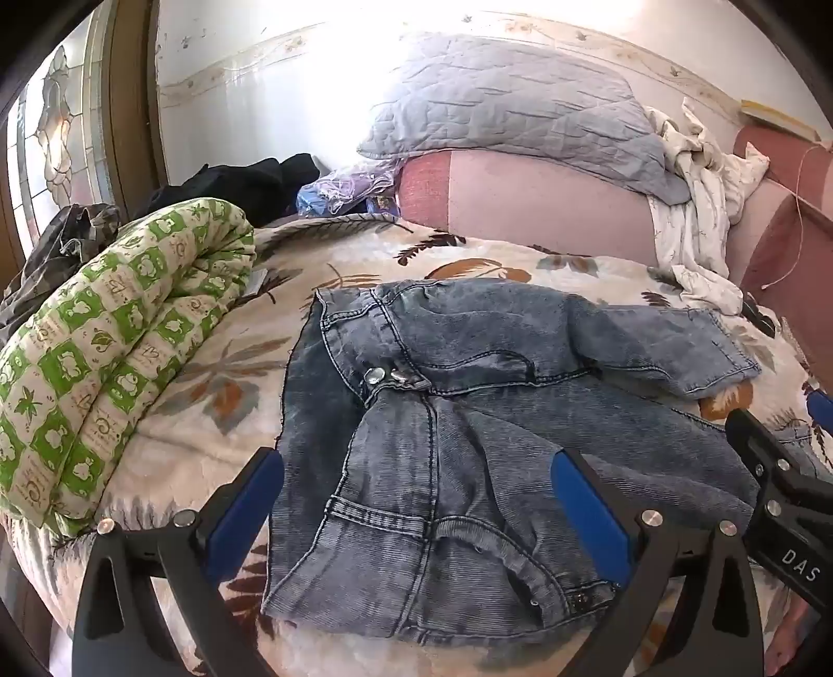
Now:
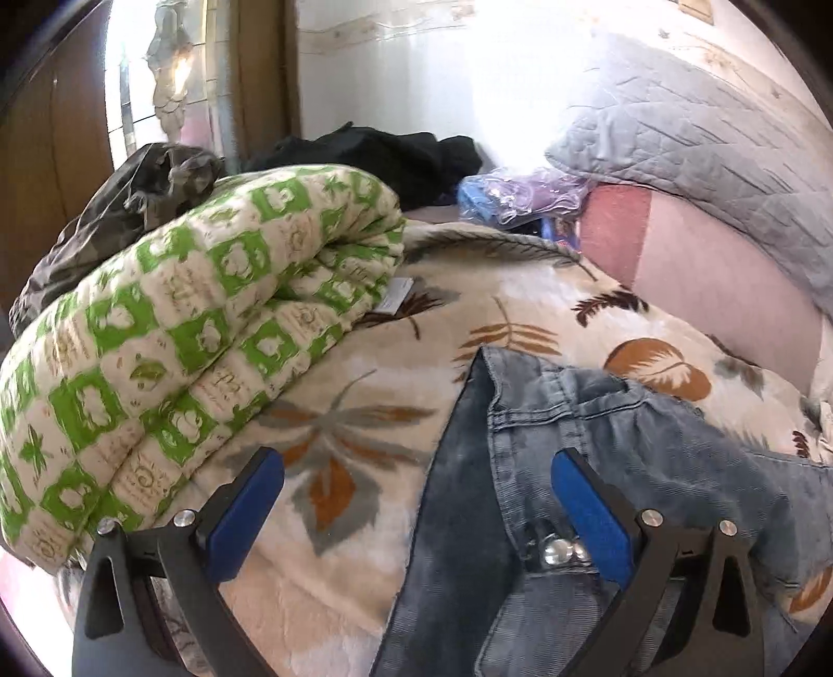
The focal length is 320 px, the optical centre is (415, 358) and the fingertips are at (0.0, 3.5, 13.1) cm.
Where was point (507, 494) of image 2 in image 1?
[339, 361]
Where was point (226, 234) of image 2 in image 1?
[137, 251]
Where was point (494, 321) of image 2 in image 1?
[329, 279]
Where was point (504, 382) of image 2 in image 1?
[330, 302]
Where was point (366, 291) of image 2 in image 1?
[233, 282]
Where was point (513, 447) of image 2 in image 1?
[339, 334]
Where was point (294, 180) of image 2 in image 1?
[173, 212]
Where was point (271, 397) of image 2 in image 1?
[181, 361]
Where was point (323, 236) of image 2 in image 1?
[196, 246]
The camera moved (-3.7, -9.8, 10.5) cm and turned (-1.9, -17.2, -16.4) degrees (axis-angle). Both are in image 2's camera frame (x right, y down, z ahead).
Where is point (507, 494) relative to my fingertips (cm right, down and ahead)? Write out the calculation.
Same point in image 1: (339, 361)
Lens distortion: too large to triangulate
Estimated depth ≈ 17.9 cm
Right of the camera ≈ 5.7 cm
Down from the camera ≈ 8.4 cm
From the fingertips = (right, down, depth) − fingertips = (5.7, 8.4, 17.9) − (0.0, 3.5, 13.1) = (5.7, 4.9, 4.8) cm
Would closing now pinch that exact spot? no
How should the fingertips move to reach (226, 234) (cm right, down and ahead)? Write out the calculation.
Same point in image 1: (137, 251)
Lens distortion: too large to triangulate
Estimated depth ≈ 17.4 cm
Right of the camera ≈ -12.6 cm
Down from the camera ≈ -8.3 cm
From the fingertips = (right, down, depth) − fingertips = (-12.6, -8.3, 17.4) − (0.0, 3.5, 13.1) = (-12.6, -11.8, 4.3) cm
Would closing now pinch that exact spot? no
